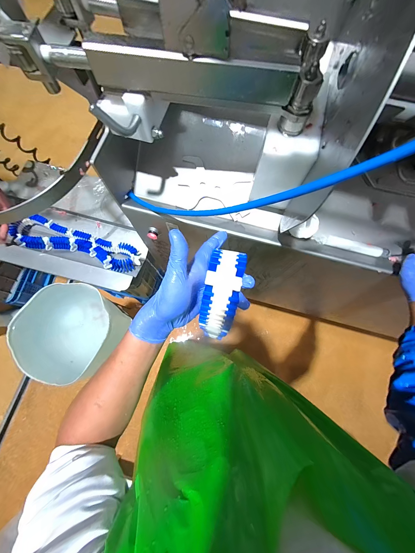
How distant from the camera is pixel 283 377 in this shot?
1423mm

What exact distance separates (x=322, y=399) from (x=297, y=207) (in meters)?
1.422

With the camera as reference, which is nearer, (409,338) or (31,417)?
(409,338)

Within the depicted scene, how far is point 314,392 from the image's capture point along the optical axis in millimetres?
1414

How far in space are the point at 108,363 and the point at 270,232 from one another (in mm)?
465

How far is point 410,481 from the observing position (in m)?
0.244

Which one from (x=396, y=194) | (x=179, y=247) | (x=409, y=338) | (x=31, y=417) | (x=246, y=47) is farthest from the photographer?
(x=31, y=417)

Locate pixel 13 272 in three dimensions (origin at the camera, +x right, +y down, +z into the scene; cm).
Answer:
(-112.5, -2.3, 124.0)

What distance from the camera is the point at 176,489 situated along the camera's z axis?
0.190 m

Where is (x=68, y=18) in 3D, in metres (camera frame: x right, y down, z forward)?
(-0.260, -0.483, 0.400)

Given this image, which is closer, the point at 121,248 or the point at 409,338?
the point at 409,338

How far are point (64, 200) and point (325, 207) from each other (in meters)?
1.011

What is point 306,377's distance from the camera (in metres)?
1.439

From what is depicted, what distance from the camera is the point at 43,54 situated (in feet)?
1.110

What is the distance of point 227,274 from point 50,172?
44.06 inches

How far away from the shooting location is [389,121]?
16.11 inches

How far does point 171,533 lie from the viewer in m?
0.156

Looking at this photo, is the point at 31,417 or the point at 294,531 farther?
the point at 31,417

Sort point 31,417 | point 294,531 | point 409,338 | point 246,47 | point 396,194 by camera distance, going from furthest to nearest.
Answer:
point 31,417 → point 396,194 → point 409,338 → point 246,47 → point 294,531

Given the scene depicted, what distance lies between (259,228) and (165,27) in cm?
39.8

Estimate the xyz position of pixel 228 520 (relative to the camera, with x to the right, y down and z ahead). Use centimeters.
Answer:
(1.6, 18.5, 16.2)

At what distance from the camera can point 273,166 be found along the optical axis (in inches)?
16.30

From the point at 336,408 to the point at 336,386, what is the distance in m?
0.131
